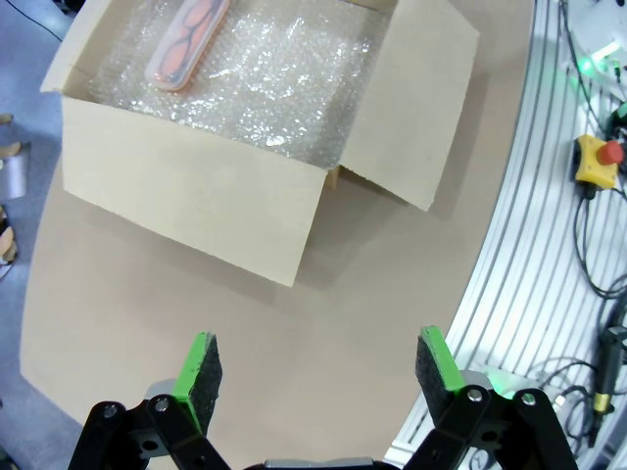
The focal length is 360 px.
**Distance of point (298,301) from the lens?
A. 408 millimetres
B. 1276 millimetres
C. 722 millimetres**
A

**How far does point (234,321) lie from the point of view of this shot?
A. 588 millimetres
B. 205 millimetres
C. 291 millimetres
D. 414 millimetres**
D

**Which is the more faraway one, point (293,178) or point (254,278)?
A. point (293,178)
B. point (254,278)**
B

**Checking: how far is point (371,116) from my camera right now?
A. 564 millimetres
B. 298 millimetres**
B

